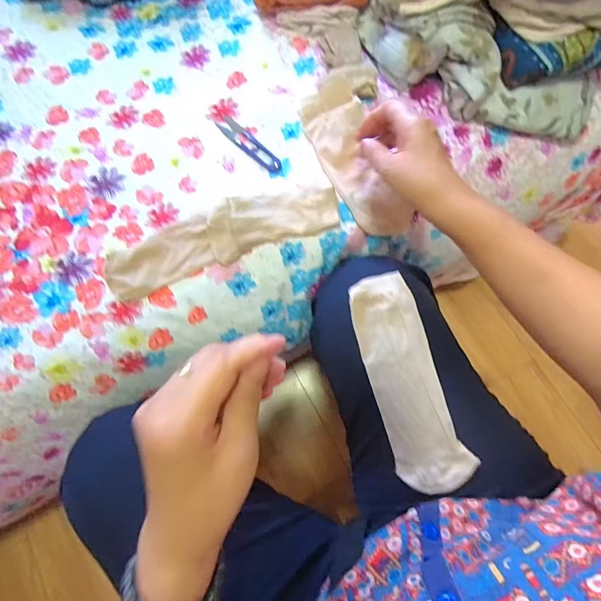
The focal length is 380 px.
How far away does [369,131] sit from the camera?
15.28 inches

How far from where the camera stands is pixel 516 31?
0.430 m

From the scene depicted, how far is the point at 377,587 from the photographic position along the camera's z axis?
11.48 inches

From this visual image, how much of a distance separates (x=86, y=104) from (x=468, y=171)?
1.594 feet

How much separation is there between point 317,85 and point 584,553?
20.35 inches

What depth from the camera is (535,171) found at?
0.508 meters

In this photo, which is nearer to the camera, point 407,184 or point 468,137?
point 407,184

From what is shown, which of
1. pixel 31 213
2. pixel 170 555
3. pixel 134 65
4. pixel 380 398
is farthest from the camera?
pixel 134 65

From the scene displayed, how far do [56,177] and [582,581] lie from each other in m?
0.590

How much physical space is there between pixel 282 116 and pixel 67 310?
1.132ft

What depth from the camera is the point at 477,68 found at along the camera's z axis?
0.427m

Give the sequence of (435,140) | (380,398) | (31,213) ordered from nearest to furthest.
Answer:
(435,140) < (380,398) < (31,213)

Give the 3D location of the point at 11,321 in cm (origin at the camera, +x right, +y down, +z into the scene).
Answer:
(-31.8, 2.3, 41.4)

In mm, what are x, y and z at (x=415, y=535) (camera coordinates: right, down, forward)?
(99, 202, 323)

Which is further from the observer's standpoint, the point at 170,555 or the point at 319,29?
the point at 319,29

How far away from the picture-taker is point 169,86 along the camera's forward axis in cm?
48.0

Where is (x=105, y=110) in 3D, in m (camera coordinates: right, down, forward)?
(-0.244, -0.237, 0.469)

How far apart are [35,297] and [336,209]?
0.356m

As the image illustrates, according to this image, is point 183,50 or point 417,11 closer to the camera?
point 417,11

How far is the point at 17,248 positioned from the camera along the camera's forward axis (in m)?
0.429

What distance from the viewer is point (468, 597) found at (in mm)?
232

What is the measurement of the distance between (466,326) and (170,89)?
2.491 ft

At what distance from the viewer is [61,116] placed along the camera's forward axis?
46.4 cm
